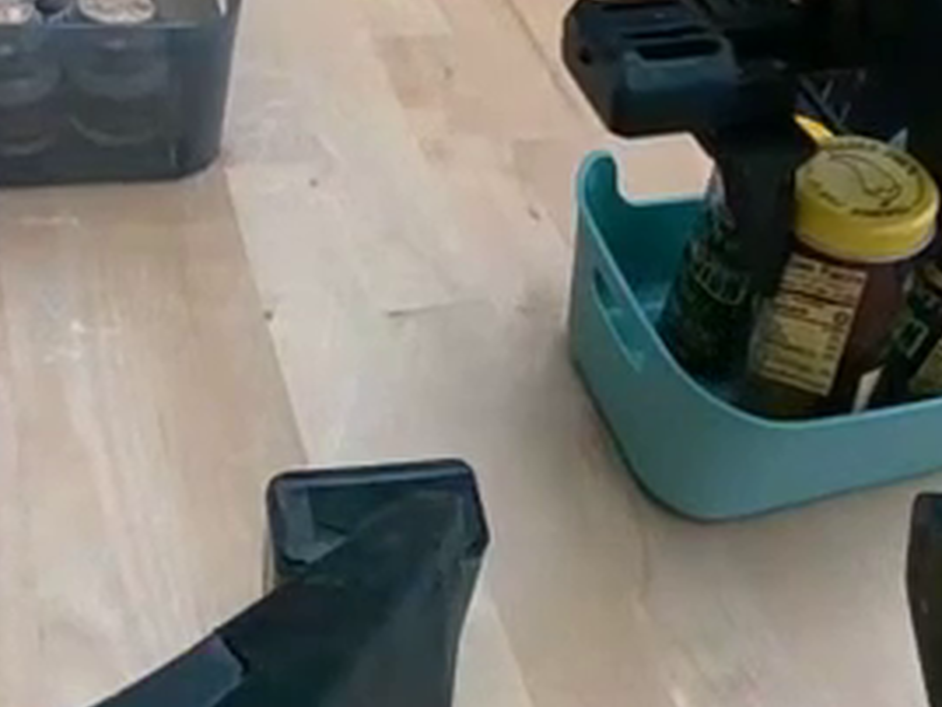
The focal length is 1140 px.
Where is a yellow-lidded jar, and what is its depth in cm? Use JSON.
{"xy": [863, 187], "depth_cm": 36.2}
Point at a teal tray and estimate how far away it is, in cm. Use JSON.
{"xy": [730, 467], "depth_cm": 39.3}
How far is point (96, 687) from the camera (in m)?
0.34
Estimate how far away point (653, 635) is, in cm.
39.2
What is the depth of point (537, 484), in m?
0.42
